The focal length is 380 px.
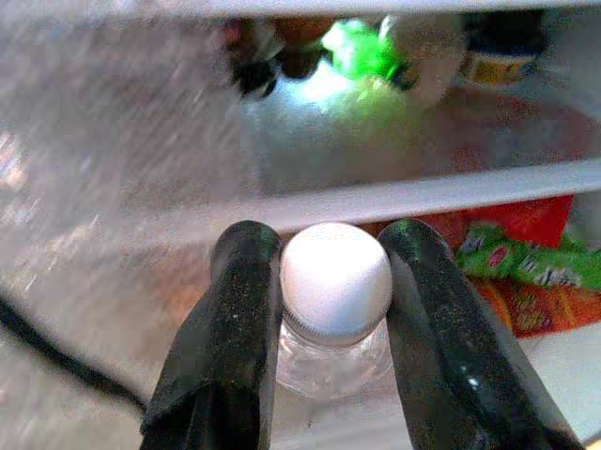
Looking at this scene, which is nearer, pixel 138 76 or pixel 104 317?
pixel 138 76

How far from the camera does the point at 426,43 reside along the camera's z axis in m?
0.440

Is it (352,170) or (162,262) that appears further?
(352,170)

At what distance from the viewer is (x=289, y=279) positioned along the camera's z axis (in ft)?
0.283

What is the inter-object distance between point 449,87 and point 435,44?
7.4cm

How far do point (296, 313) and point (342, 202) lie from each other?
223 millimetres

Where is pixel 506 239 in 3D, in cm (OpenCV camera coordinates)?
(21.3, 1.7, 39.8)

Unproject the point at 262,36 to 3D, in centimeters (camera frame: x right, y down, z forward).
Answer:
(-4.5, -20.4, 41.1)

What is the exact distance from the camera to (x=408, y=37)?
0.443 m

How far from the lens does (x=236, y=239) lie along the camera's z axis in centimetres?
8.9

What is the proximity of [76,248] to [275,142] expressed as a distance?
26.1 centimetres

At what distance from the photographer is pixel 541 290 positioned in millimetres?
441

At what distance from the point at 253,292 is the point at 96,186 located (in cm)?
12.4

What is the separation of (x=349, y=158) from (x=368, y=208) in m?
0.100

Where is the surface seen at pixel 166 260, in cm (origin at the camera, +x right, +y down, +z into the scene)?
(-7.1, 1.9, 19.7)

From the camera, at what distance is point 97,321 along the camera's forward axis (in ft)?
0.581

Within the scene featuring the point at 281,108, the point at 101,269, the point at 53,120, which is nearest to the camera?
the point at 53,120

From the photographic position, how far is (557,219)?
0.380m

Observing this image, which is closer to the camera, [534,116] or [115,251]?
[115,251]

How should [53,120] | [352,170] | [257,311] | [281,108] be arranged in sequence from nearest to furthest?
1. [257,311]
2. [53,120]
3. [352,170]
4. [281,108]

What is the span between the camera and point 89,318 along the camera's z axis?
174 millimetres

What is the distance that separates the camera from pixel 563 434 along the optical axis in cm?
5.4
